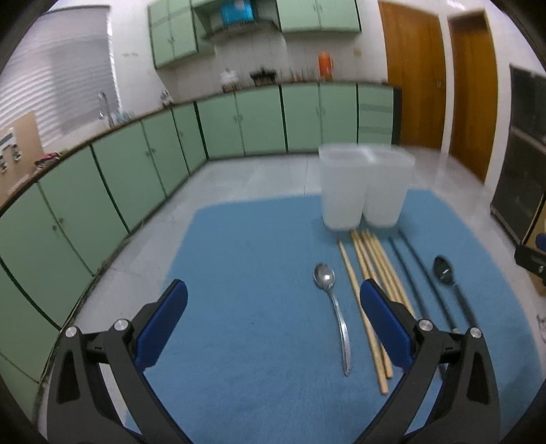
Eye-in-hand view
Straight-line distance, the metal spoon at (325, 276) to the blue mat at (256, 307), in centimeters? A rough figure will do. 10
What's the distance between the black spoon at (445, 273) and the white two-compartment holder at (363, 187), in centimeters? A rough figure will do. 18
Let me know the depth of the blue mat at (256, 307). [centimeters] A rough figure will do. 24
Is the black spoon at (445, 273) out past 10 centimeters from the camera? yes
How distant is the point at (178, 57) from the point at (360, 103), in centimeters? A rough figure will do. 205
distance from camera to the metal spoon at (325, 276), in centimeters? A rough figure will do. 26
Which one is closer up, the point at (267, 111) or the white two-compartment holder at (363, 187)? white two-compartment holder at (363, 187)
